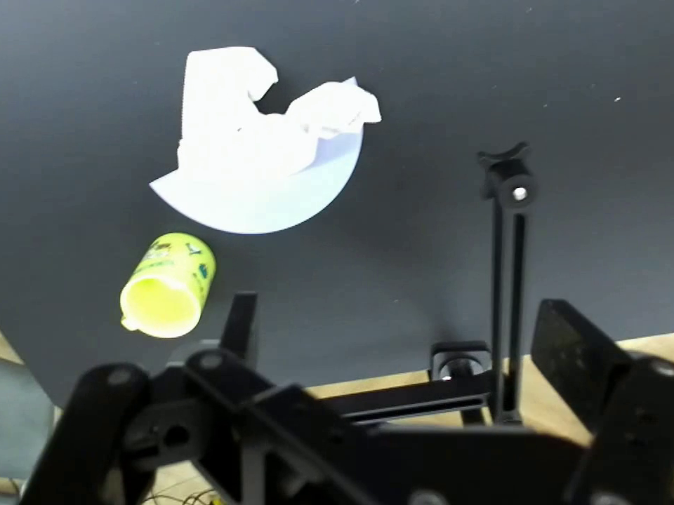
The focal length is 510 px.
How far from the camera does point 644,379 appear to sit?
11.4 centimetres

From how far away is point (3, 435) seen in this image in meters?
1.309

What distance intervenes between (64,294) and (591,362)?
687 mm

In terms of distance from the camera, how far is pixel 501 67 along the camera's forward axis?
521mm

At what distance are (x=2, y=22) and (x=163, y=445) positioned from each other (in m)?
0.554

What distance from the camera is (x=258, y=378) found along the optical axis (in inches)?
4.26

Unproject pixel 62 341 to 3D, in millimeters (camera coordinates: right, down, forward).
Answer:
(-394, 127, 712)

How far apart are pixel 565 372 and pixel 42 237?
644 millimetres

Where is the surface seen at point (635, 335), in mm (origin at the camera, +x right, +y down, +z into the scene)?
(387, 109, 698)

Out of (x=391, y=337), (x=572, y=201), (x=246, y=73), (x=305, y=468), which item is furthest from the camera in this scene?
(x=391, y=337)

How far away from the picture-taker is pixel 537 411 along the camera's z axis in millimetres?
1857

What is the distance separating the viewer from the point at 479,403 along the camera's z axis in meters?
0.470

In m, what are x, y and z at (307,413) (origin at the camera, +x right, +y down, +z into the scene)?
(-0.005, 0.028, 0.091)

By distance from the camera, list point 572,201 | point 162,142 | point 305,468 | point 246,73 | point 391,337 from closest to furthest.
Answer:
point 305,468 < point 246,73 < point 162,142 < point 572,201 < point 391,337

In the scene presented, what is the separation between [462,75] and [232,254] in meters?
0.331

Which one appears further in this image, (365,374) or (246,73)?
(365,374)

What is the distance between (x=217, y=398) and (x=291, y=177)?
49.2cm

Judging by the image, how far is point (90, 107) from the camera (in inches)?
21.17

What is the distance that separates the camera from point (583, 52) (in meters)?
0.515

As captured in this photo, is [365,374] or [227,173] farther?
[365,374]

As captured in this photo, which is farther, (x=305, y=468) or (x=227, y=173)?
(x=227, y=173)

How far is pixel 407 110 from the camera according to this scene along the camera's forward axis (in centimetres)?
54.1

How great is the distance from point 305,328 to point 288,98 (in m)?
0.310
